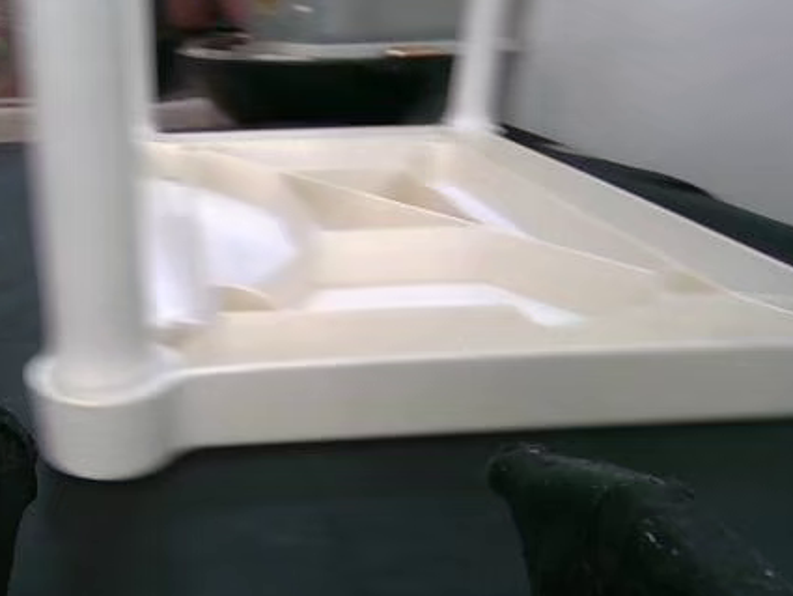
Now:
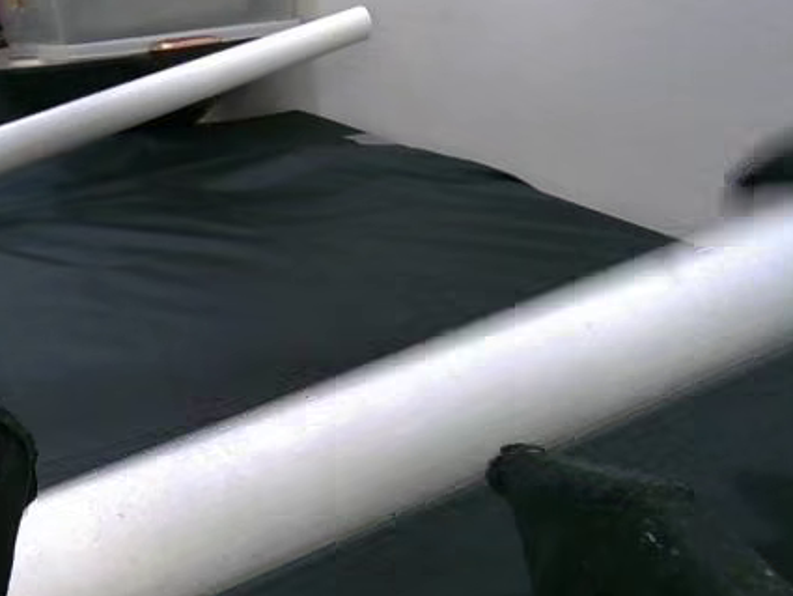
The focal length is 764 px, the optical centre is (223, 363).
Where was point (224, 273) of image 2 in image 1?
hidden
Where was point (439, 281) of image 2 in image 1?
hidden
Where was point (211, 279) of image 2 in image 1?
hidden
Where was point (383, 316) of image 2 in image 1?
hidden
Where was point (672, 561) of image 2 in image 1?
on the gripper
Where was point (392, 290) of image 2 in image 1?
hidden
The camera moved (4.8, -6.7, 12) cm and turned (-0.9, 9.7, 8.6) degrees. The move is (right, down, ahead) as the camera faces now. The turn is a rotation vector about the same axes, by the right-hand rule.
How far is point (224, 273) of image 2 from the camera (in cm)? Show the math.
Match in image 1: hidden, so can't triangulate
Depth ≈ 45.2 cm
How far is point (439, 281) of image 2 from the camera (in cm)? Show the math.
Match in image 1: hidden, so can't triangulate
Depth ≈ 42.6 cm
